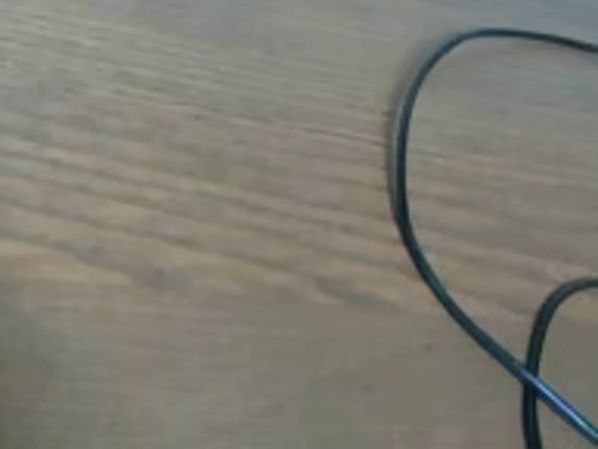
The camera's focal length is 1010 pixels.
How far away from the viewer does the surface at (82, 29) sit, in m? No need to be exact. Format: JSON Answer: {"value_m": 0.44}
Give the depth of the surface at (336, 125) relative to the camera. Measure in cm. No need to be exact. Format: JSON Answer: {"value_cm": 48}
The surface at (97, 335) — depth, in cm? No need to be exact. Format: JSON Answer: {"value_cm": 37}
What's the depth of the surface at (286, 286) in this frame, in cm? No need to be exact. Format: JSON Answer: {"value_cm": 42}
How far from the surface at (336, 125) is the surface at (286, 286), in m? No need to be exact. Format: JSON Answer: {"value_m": 0.10}
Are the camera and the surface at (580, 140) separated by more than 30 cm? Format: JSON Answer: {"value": true}
